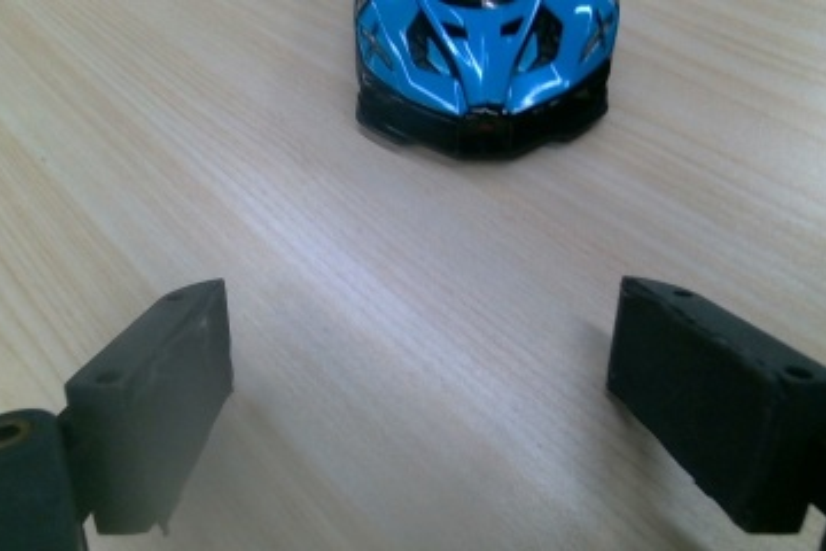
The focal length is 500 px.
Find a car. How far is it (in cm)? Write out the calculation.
Position in the image: (482, 72)
Opposite edges: (359, 78), (606, 78)
Size in the image = 606 − 359 = 247 px
True size ≈ 6.2 cm
Depth = focal length × true size ÷ size in the image = 500 × 6.2 ÷ 247 = 12.6 cm
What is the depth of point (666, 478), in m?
0.093
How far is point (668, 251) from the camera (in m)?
0.115
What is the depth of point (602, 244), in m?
0.117
